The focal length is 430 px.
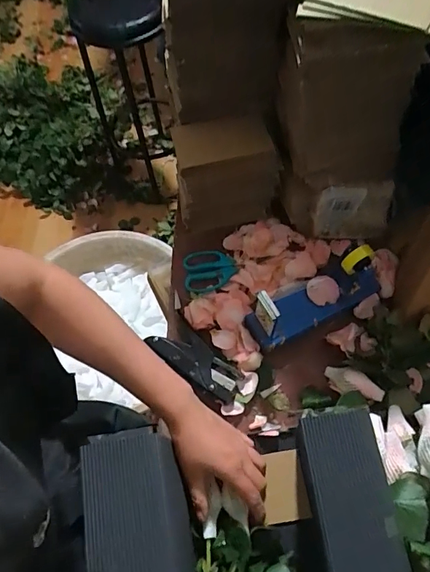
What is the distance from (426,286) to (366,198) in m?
0.17

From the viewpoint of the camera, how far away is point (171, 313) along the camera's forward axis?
680 mm

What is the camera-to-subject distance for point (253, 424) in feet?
1.96

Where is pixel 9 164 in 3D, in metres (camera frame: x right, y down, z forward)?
(-0.808, -0.481, 1.678)

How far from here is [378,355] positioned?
595 mm

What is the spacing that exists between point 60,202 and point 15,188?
19.6 cm

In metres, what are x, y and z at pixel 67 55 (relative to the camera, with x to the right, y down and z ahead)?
(-0.679, -1.062, 1.961)

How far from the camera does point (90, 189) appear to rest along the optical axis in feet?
6.10

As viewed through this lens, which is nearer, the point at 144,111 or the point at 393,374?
the point at 393,374

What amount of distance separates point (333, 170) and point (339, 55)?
6.59 inches

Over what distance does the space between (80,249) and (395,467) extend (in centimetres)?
106.5

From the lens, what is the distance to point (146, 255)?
132.1cm

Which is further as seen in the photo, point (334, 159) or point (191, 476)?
point (334, 159)

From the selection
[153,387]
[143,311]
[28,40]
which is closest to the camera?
[153,387]

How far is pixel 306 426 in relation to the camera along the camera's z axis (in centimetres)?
43.4

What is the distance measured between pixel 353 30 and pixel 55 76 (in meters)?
1.61

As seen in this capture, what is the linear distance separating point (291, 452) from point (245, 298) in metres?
0.23

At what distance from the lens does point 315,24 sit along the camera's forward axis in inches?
17.73

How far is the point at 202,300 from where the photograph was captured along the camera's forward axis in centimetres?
64.3

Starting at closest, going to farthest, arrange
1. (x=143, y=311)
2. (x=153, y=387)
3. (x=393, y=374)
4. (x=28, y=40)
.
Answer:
(x=153, y=387) → (x=393, y=374) → (x=143, y=311) → (x=28, y=40)

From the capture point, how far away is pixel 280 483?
0.55m

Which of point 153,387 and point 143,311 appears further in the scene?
point 143,311

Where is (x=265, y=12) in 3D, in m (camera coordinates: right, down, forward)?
(0.063, -0.341, 0.529)
